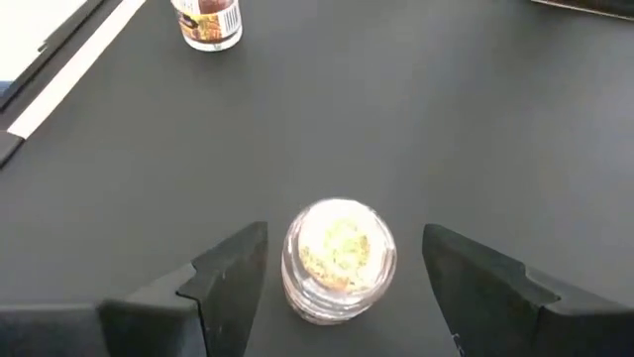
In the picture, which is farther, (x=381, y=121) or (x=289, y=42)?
(x=289, y=42)

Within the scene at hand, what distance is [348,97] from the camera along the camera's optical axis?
20.7 cm

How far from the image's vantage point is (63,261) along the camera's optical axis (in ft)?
0.488

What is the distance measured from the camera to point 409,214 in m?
0.172

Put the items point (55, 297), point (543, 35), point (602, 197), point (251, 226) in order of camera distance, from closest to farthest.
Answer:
point (251, 226) → point (55, 297) → point (602, 197) → point (543, 35)

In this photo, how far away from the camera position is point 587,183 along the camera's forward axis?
7.48 inches

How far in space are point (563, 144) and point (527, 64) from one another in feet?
0.229

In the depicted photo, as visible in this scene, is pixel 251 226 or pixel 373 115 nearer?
pixel 251 226

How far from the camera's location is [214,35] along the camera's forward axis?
0.677 ft

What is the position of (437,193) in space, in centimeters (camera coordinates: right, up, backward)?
(6.6, -0.7, -18.0)

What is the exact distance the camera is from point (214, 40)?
0.685 ft

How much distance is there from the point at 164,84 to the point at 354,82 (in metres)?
0.121

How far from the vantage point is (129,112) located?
0.190 metres

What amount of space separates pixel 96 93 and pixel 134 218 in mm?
91

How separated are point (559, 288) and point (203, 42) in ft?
0.725

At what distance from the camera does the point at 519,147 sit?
0.199 metres

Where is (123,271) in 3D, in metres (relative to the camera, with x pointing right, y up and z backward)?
(-0.091, -0.042, -0.149)

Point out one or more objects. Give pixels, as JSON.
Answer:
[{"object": "small glass spice jar", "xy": [339, 258]}]
